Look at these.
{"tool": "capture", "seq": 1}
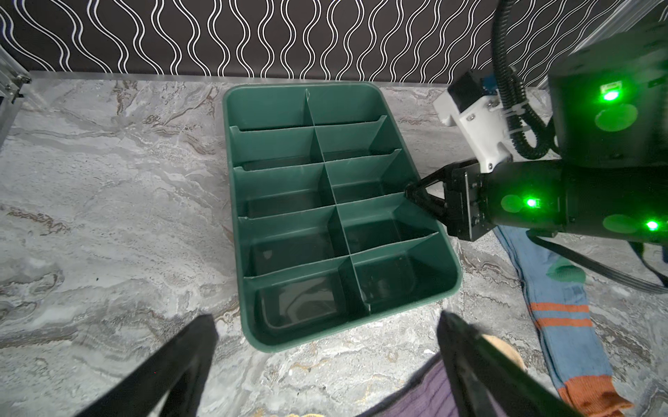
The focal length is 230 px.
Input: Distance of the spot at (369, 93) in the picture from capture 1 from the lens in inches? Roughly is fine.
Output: 14
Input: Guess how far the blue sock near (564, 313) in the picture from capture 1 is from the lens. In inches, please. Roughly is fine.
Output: 14
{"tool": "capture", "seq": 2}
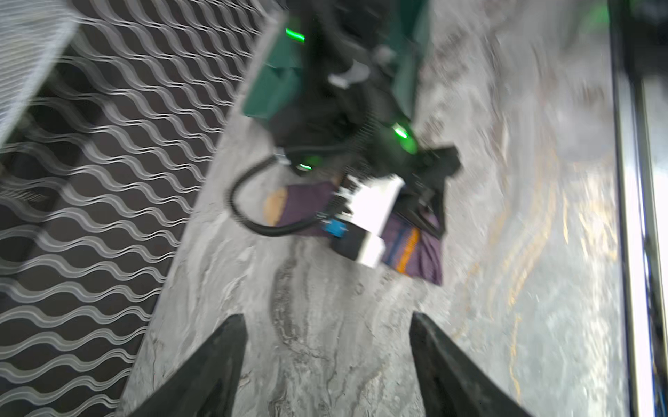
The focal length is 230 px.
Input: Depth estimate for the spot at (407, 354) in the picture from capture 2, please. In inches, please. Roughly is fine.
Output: 11
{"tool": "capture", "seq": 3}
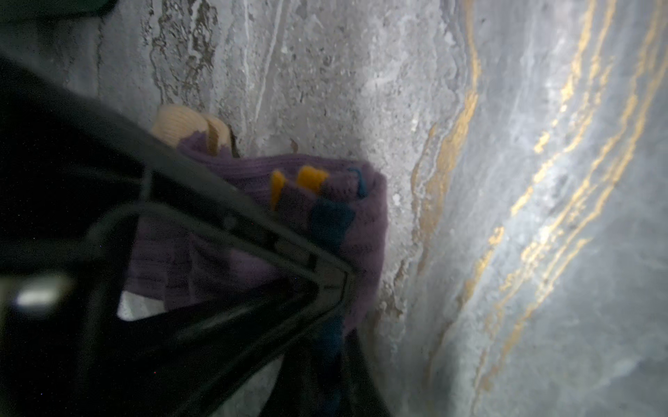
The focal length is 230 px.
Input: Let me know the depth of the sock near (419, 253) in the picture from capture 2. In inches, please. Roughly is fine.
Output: 12
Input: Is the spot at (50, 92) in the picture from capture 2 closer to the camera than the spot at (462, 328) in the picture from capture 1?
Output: no
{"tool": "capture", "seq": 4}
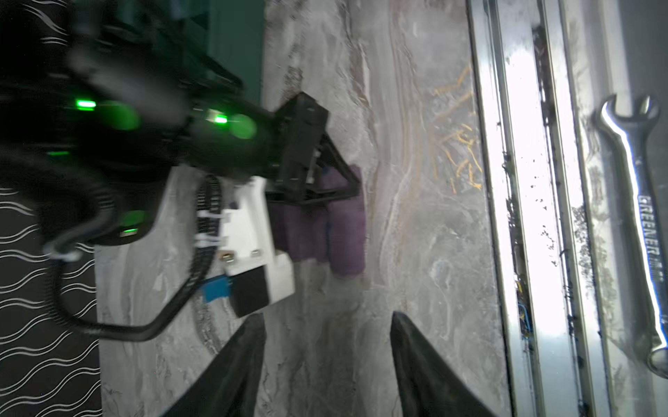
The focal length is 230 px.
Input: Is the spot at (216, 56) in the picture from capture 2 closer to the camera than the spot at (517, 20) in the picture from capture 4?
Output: no
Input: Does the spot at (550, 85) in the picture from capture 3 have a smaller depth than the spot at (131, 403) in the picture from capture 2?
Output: yes
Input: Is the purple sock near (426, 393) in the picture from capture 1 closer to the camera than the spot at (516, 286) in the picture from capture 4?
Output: no
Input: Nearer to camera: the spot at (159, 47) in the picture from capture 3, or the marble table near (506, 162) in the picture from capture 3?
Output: marble table near (506, 162) in the picture from capture 3
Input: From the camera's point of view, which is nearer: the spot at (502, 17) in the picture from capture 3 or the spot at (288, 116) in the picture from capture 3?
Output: spot at (502, 17) in the picture from capture 3
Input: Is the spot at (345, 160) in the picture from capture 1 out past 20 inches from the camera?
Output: no
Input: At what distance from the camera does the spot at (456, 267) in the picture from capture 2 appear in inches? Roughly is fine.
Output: 11
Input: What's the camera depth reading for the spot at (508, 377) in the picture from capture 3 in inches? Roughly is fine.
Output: 3
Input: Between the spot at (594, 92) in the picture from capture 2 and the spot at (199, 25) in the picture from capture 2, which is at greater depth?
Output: spot at (199, 25) in the picture from capture 2
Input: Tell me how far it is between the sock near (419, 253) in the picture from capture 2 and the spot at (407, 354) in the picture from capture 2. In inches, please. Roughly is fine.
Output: 4
